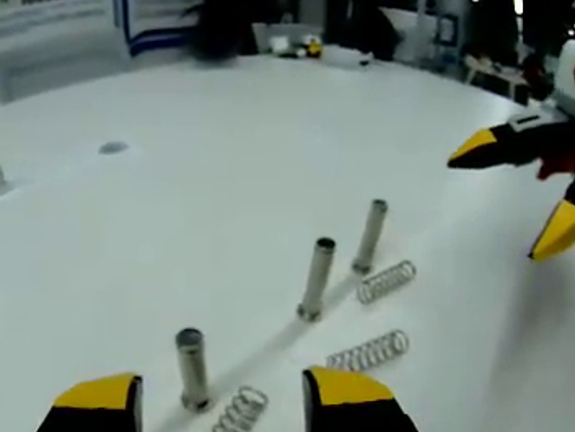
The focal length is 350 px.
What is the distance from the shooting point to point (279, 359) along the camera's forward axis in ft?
0.620

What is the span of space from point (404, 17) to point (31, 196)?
8.360ft

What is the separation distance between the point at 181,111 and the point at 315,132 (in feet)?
0.770

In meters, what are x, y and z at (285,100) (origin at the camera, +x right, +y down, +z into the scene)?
(0.002, -0.233, 0.676)

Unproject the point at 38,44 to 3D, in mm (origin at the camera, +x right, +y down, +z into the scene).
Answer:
(-670, -493, 693)

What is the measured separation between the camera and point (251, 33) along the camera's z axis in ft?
4.375

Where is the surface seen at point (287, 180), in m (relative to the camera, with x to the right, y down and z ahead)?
(0.000, -0.039, 0.375)

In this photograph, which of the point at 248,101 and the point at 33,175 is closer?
the point at 33,175

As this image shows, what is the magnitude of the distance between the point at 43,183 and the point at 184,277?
9.22 inches

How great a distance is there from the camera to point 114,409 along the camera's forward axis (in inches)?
2.95

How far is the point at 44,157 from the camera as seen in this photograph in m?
0.377

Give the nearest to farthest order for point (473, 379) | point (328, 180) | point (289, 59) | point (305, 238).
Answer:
point (473, 379) → point (305, 238) → point (328, 180) → point (289, 59)

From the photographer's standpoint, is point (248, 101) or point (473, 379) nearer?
point (473, 379)

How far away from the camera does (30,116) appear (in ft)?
1.750

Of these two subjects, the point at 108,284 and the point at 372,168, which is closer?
the point at 108,284

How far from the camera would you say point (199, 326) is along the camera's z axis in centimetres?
20.1

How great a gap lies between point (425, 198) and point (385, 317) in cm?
19.9

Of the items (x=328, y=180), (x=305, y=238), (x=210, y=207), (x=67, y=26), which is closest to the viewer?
(x=305, y=238)

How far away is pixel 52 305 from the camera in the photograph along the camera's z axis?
189 millimetres

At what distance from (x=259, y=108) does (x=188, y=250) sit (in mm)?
413

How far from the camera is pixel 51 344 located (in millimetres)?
164

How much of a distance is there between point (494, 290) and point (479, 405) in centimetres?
11.6

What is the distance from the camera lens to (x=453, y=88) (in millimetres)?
1174
